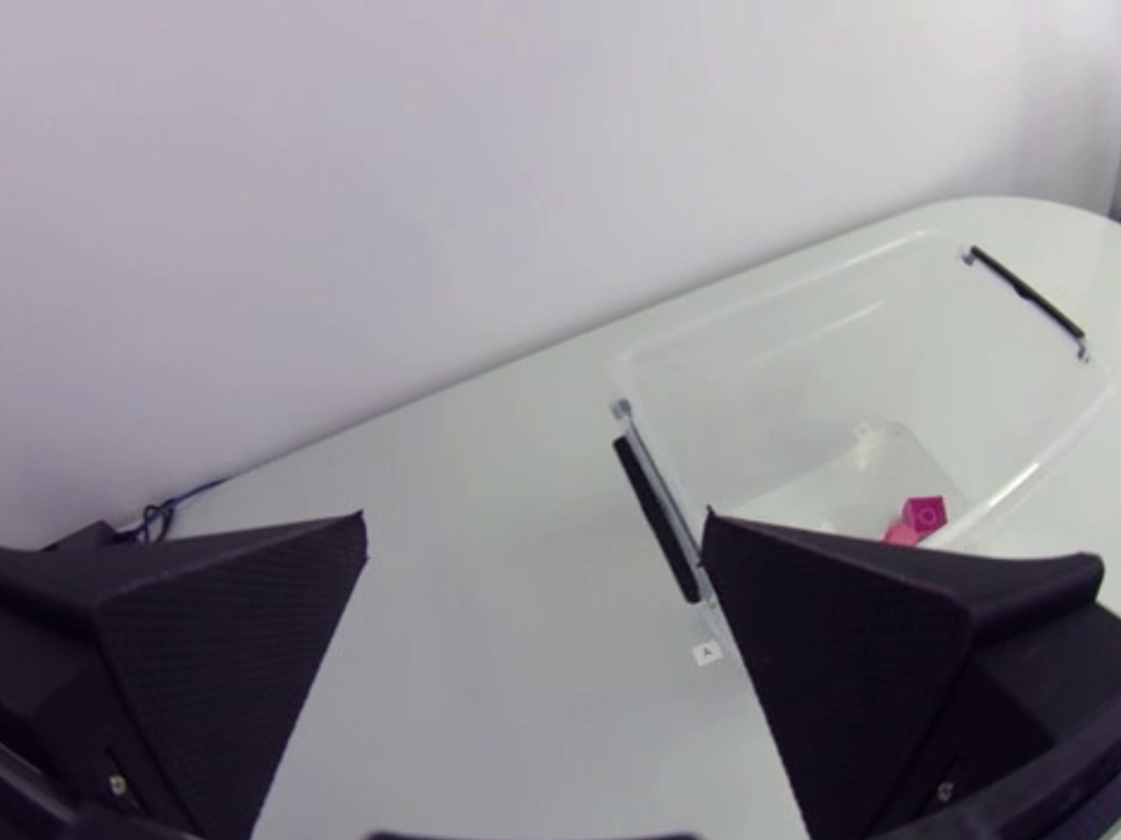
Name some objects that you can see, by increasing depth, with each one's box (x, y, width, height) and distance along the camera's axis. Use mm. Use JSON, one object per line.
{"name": "pink object", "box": [902, 495, 45, 40], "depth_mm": 310}
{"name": "clear plastic bin", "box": [614, 233, 497, 314], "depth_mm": 372}
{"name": "black cable", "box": [117, 478, 109, 65], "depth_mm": 583}

